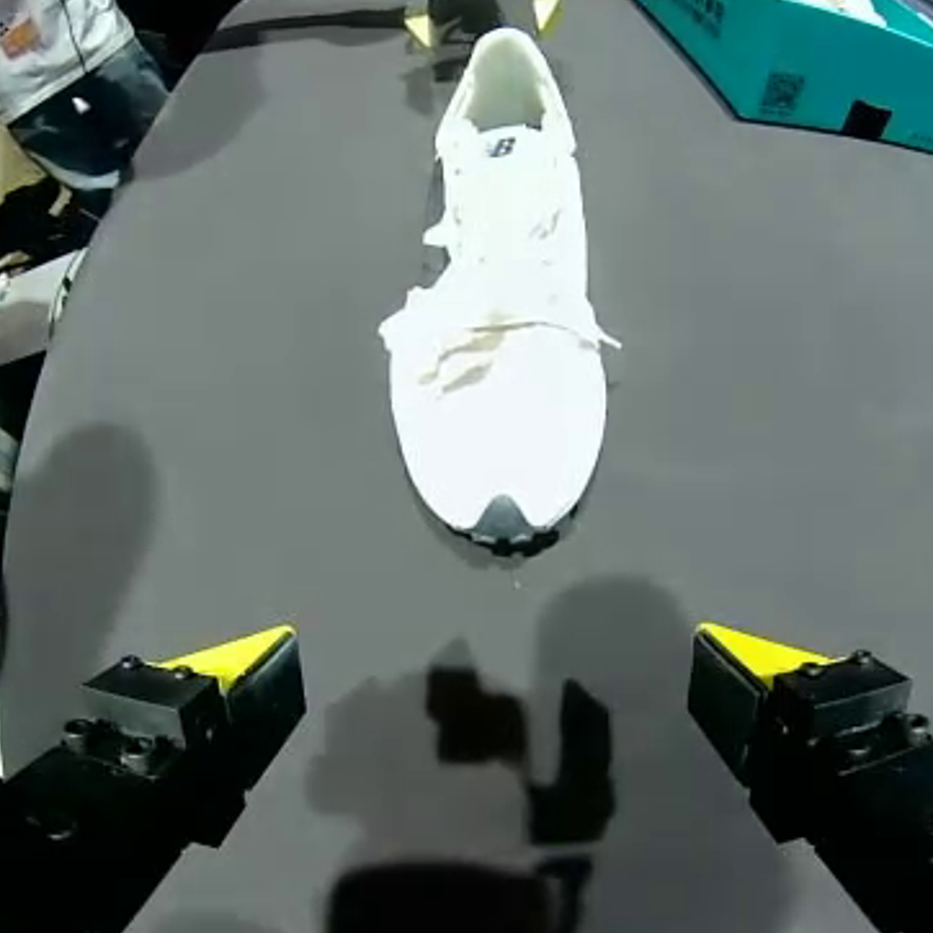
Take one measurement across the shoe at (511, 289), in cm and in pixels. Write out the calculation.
Real size ~ 8.9 cm
Edges: (402, 307), (585, 278)
Size in pixels = sqrt((585 - 402)**2 + (307 - 278)**2) = 185 px
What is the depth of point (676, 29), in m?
0.477
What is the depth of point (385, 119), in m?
0.419
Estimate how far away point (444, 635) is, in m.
0.244
